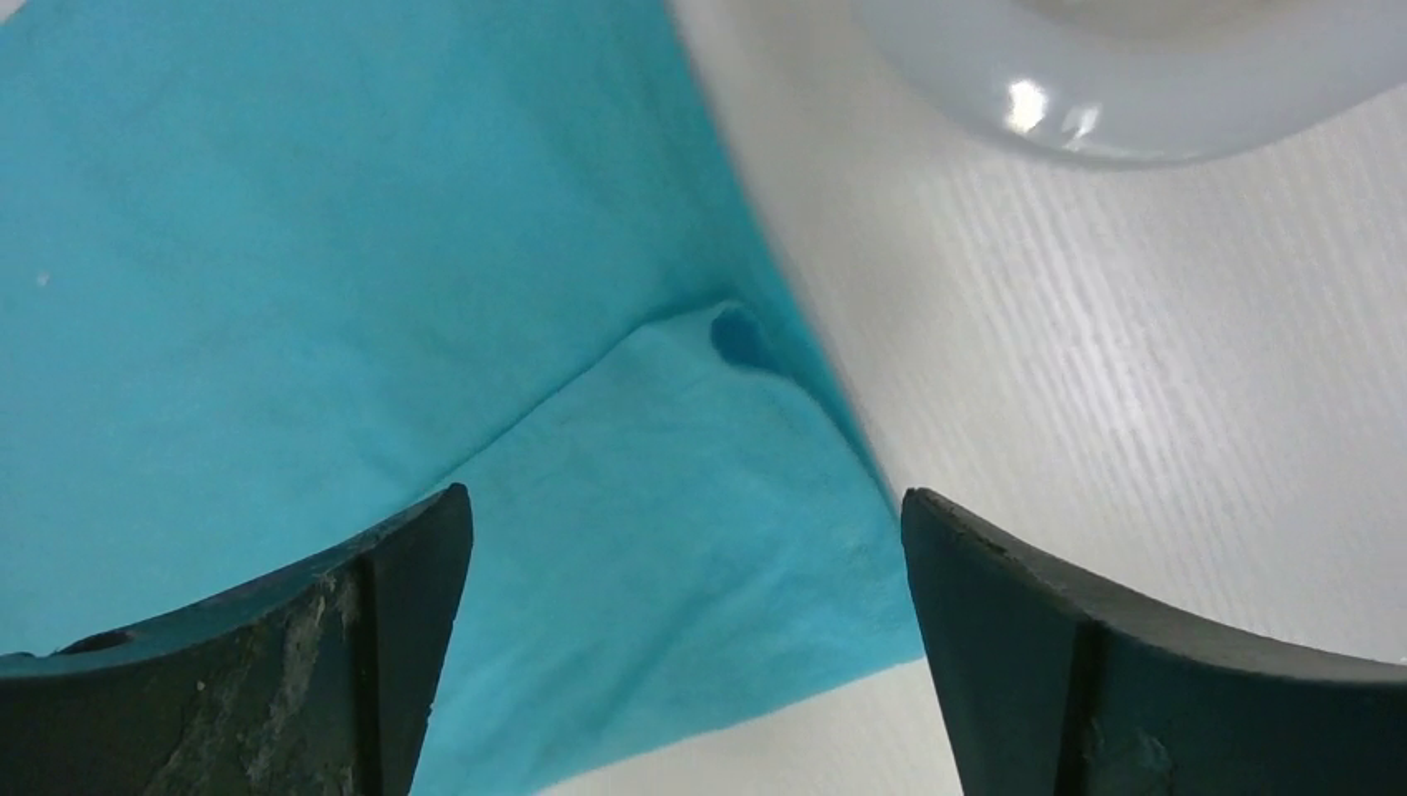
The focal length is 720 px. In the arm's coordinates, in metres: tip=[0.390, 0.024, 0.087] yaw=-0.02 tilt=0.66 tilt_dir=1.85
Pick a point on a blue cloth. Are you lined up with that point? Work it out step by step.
Blue cloth: at (364, 203)
Where the gripper would land if lowered straight down: (741, 416)
Gap right in the image: about -0.117 m
Gap up in the image: about 0.062 m
Image right, in the arm's axes = (cos(yaw), sin(yaw)) = (cos(-0.02), sin(-0.02)) = (1.000, -0.020)
Image up, in the arm's axes = (-sin(yaw), cos(yaw)) = (0.020, 1.000)
Move = gap right * image right + gap up * image up = -0.117 * (1.000, -0.020) + 0.062 * (0.020, 1.000) = (-0.116, 0.064) m
Goal = tip + move = (0.390, 0.024) + (-0.116, 0.064) = (0.274, 0.088) m
Length of the move = sqrt((-0.116)^2 + 0.064^2) = 0.132 m
Lined up (within 0.02 m)? 0.132 >= 0.02, so no
